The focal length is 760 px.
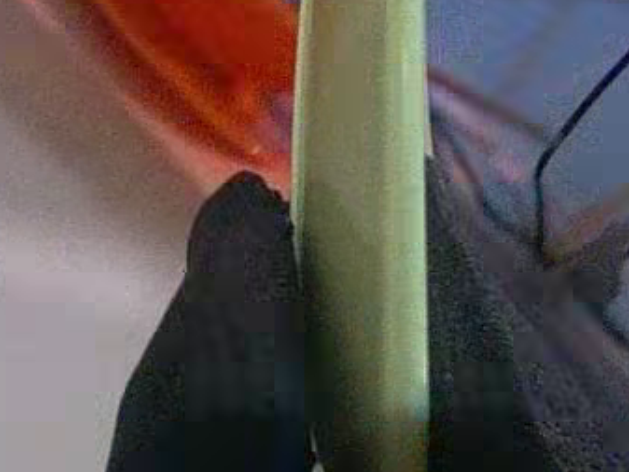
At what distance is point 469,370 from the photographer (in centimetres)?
6.3

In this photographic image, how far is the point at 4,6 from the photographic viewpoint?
236mm

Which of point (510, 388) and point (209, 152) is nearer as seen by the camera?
point (510, 388)

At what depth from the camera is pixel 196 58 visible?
30.7 cm

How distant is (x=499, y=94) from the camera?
593mm

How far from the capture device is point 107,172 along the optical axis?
23.0 cm

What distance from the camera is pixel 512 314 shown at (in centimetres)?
6.8

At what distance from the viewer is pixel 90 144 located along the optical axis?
231 mm

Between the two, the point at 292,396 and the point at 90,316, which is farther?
the point at 90,316

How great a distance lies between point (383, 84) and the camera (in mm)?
64

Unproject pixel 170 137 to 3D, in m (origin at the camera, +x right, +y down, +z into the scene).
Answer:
(-0.053, -0.036, 0.270)

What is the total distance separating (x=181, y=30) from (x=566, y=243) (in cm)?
44.1

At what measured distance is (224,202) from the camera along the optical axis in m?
0.081

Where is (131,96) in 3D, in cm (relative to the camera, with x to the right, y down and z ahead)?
(-6.6, -5.0, 26.4)

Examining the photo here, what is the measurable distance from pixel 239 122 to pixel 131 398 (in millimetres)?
259

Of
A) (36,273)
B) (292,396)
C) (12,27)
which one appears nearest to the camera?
(292,396)

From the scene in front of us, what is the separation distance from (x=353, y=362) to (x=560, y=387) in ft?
0.056

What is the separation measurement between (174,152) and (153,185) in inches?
0.96

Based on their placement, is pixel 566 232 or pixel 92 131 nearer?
pixel 92 131

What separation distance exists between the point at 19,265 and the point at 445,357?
0.142 meters

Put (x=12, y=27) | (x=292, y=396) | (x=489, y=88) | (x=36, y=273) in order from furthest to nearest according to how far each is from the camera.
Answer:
(x=489, y=88)
(x=12, y=27)
(x=36, y=273)
(x=292, y=396)

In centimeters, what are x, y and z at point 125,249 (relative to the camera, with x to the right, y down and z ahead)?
(-5.5, 0.4, 21.7)
